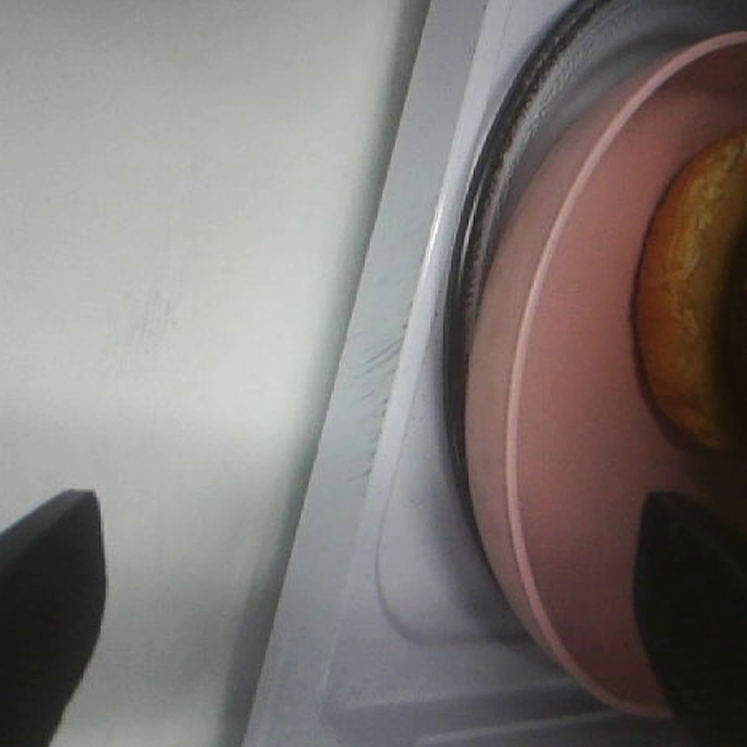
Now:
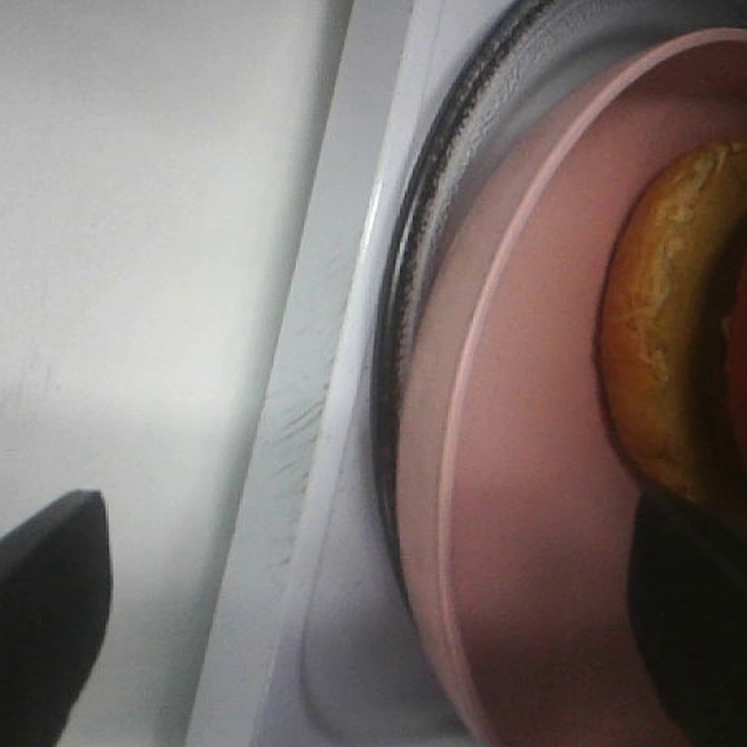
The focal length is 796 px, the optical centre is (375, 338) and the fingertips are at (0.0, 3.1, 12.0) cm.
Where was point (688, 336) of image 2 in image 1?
[715, 296]
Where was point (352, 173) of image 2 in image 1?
[429, 146]
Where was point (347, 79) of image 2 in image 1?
[426, 63]
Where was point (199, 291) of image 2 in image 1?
[289, 249]
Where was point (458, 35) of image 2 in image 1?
[524, 29]
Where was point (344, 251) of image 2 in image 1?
[421, 214]
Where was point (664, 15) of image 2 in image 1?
[697, 18]
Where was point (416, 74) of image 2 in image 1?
[489, 59]
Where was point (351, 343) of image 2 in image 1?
[426, 290]
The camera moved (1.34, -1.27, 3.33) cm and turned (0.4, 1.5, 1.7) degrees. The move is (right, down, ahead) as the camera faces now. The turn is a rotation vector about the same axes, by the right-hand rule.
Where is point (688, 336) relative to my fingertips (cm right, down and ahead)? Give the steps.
In image 1: (715, 296)
Lens distortion: small
With the camera's turn undone = (715, 296) rotated by (-0.4, -1.5, -1.7) degrees = (689, 292)
Parallax in y = 292 - 336 = -44 px
Pixels from centre = 292 - 338 = -46 px
Depth = (focal length · move down - pixels from centre · move ahead) / parallax = (796 · (-1.27) - (-46) · 3.33) / (-44) = (-1010.92 - (-153.18)) / (-44) = -857.74 / (-44) = 19.5 cm
Right of the camera = (x - centre x) · depth / focal length = (688 - 375) · 19.5 / 796 = 7.7 cm
Down from the camera = (y - centre y) · depth / focal length = (336 - 338) · 19.5 / 796 = 0.0 cm
From the fingertips = (right, down, depth) - fingertips = (7.7, 0.0, 19.5) - (0.0, 3.1, 12.0) = (7.7, -3.1, 7.5) cm
Would the fingertips close on that exact spot? no
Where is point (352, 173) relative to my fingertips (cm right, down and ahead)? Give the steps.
In image 1: (429, 146)
Lens distortion: small
With the camera's turn undone = (429, 146) rotated by (-0.4, -1.5, -1.7) degrees = (402, 151)
Parallax in x = 402 - 352 = 50 px
Pixels from centre = 402 - 375 = 27 px
Depth = (focal length · move right - pixels from centre · move ahead) / parallax = (796 · 1.34 - 27 · 3.33) / 50 = (1066.64 - 89.91) / 50 = 976.73 / 50 = 19.5 cm
Right of the camera = (x - centre x) · depth / focal length = (352 - 375) · 19.5 / 796 = -0.6 cm
Down from the camera = (y - centre y) · depth / focal length = (173 - 338) · 19.5 / 796 = -4.0 cm
From the fingertips = (right, down, depth) - fingertips = (-0.6, -4.0, 19.5) - (0.0, 3.1, 12.0) = (-0.6, -7.1, 7.5) cm
Would the fingertips close on that exact spot? no
